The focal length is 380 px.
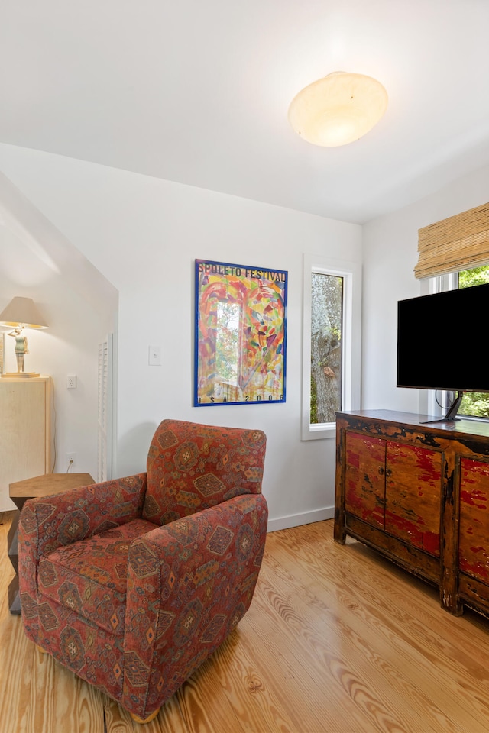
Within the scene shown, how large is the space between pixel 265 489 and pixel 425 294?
5.93 ft

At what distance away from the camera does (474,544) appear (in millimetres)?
1771

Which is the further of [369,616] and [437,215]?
[437,215]

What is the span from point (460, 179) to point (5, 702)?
11.2 feet

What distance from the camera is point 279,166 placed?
224cm

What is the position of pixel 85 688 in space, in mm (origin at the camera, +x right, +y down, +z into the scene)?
(-594, 1201, 1410)

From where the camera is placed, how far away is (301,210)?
2898 mm

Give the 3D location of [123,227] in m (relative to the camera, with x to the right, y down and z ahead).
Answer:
(-0.74, -0.85, 2.32)

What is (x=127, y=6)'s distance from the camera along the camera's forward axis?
1.25m

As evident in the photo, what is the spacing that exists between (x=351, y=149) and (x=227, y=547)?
2.06 m

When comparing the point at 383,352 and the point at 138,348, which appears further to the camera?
the point at 383,352

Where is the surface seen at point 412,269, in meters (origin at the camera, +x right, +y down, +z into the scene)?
(1.22, -0.71, 2.74)

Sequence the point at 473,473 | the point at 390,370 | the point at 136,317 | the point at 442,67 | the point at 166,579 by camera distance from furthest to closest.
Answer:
the point at 390,370, the point at 136,317, the point at 473,473, the point at 442,67, the point at 166,579

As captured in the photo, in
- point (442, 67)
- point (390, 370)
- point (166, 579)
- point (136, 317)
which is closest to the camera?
point (166, 579)

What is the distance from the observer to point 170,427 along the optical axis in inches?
79.5

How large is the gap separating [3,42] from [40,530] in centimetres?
185

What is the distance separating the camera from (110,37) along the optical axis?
4.50ft

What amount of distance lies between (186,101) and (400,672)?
2.58 m

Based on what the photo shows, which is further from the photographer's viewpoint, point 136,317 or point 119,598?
point 136,317

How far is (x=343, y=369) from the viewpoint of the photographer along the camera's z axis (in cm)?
320

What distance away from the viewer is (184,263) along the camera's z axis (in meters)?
2.51

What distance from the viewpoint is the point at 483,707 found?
1.35 meters

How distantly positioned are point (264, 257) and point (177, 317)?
81 cm
